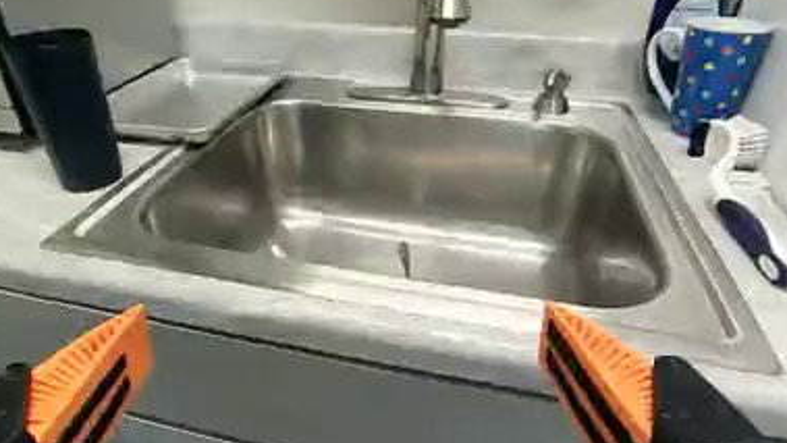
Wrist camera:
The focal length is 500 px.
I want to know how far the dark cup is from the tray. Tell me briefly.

roughly 29.4 centimeters

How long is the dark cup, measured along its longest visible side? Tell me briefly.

I'd say 18.3 centimeters.

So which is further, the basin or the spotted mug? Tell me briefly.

The farther one is the basin.

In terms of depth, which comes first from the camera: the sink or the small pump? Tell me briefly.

That would be the sink.

